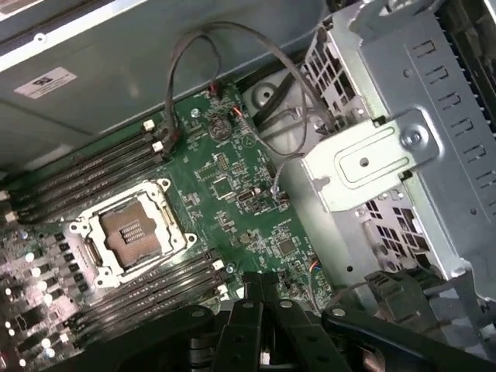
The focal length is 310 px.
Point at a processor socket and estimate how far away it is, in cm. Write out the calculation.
Location: (132, 232)
Edges: (90, 253), (173, 213)
Span in pixels = √((173 − 90)² + (253 − 213)²) = 92 px
Real span ≈ 8.4 cm
Depth = focal length × real span ÷ span in pixels = 310 × 8.4 ÷ 92 = 28.3 cm
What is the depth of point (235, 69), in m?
0.277
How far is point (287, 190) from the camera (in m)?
0.292
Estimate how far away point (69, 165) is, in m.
0.280
